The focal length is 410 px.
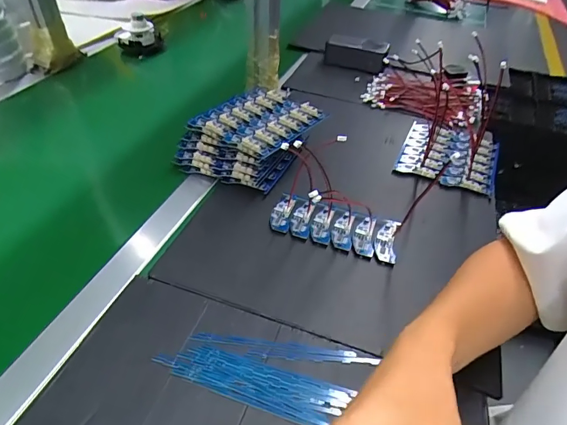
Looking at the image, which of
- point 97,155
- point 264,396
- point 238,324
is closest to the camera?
point 264,396

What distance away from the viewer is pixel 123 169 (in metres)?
1.017

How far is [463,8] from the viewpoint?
1.161 m

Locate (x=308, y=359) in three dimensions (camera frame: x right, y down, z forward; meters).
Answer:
(0.024, 0.137, 0.379)

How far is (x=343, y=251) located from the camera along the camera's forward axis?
0.478 m

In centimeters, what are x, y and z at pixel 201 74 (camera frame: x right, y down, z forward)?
(-28.3, -47.7, 140.0)

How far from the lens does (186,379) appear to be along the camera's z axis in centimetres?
35.9

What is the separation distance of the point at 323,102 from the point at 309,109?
0.167m

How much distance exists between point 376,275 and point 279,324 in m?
0.130

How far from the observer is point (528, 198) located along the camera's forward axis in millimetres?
1516

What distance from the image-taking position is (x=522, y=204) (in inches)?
59.72

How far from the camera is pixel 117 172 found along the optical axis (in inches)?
39.58

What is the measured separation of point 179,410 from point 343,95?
0.641 meters

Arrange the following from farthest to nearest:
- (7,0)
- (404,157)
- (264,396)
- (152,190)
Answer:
(152,190) > (7,0) > (404,157) > (264,396)

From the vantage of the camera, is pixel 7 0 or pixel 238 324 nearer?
pixel 238 324

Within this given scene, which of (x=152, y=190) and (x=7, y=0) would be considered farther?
(x=152, y=190)

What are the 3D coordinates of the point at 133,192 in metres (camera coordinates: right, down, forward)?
(-0.383, -0.050, 1.037)

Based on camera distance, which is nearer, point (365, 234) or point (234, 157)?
point (365, 234)

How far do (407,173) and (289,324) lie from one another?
31.0 cm

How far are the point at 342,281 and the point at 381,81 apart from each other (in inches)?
17.86

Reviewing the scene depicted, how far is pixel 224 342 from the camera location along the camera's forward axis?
0.387 meters

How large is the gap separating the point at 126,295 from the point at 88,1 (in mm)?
1023

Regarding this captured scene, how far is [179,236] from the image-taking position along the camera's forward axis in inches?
18.41
